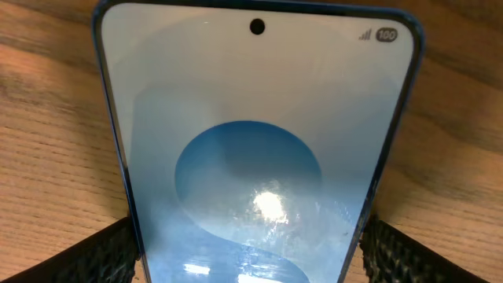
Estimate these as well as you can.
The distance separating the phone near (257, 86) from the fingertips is 6 cm.
